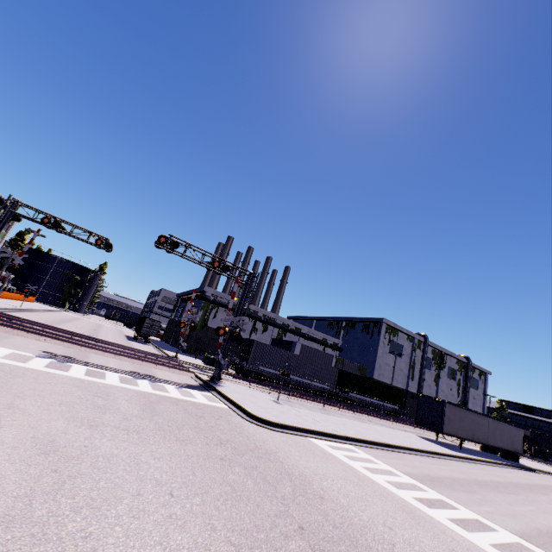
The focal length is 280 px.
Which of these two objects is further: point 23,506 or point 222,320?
point 222,320

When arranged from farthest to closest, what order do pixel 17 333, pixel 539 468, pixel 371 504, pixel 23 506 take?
1. pixel 539 468
2. pixel 17 333
3. pixel 371 504
4. pixel 23 506

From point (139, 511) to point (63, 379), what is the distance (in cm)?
787

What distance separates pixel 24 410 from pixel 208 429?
5000 mm

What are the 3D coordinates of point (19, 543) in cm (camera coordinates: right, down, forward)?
(-289, 302, 311)

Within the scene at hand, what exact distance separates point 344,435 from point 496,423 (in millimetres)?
25278

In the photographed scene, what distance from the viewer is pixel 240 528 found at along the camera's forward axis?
4590 mm

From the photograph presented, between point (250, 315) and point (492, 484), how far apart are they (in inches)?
1420

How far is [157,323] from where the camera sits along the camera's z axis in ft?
133

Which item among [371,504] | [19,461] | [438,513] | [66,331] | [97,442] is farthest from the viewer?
[66,331]

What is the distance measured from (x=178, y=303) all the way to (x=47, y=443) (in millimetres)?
58709

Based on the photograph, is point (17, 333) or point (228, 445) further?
point (17, 333)

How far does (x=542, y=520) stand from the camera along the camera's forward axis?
1077cm

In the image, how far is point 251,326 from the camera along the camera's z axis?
1912 inches

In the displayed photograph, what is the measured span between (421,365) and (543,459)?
22882 millimetres

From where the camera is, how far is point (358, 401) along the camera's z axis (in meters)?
35.4

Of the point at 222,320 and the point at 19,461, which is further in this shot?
the point at 222,320

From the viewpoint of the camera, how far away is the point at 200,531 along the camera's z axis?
13.8ft

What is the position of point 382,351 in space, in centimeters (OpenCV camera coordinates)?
(1950, 1382, 5053)

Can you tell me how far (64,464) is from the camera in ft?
15.9

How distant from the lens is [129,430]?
7.20 meters

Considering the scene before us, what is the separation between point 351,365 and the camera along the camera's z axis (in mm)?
48531

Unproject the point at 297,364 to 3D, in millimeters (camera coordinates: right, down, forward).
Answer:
(2516, 10115, 31578)
